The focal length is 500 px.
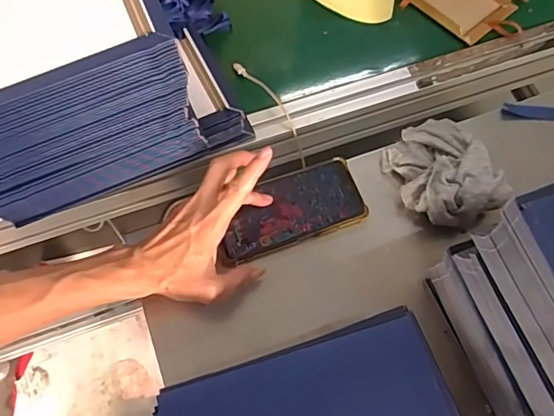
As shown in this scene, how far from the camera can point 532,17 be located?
2.331 feet

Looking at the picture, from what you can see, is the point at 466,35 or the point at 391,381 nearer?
the point at 391,381

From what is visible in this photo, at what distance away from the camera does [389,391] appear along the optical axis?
0.424 meters

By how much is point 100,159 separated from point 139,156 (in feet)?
0.124

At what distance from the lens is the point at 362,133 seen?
0.706m

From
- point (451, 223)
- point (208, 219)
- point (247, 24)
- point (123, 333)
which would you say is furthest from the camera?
point (123, 333)

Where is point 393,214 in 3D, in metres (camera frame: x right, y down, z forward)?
(0.131, 0.007, 0.569)

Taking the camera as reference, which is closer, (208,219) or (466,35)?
(208,219)

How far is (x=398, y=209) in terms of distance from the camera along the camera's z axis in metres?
0.572

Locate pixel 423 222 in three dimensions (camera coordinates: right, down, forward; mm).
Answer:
(164, 16, 565)

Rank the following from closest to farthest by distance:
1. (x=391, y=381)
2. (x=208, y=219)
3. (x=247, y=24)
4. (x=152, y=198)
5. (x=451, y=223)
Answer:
(x=391, y=381)
(x=208, y=219)
(x=451, y=223)
(x=152, y=198)
(x=247, y=24)

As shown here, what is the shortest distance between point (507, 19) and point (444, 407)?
0.542 m

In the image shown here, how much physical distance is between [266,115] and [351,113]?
110mm

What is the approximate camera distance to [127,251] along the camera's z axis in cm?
47.3

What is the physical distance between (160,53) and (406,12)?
0.437 m

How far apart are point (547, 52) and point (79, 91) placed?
0.612m

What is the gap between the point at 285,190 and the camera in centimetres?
55.7

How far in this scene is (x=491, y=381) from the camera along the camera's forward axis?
0.456 meters

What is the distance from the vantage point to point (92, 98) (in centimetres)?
42.4

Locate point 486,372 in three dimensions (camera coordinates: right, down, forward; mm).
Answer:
(193, 152, 463)

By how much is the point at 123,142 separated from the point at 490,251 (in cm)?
34.2

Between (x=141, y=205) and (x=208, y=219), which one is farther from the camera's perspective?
(x=141, y=205)

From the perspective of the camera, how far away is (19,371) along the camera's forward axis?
3.814 feet
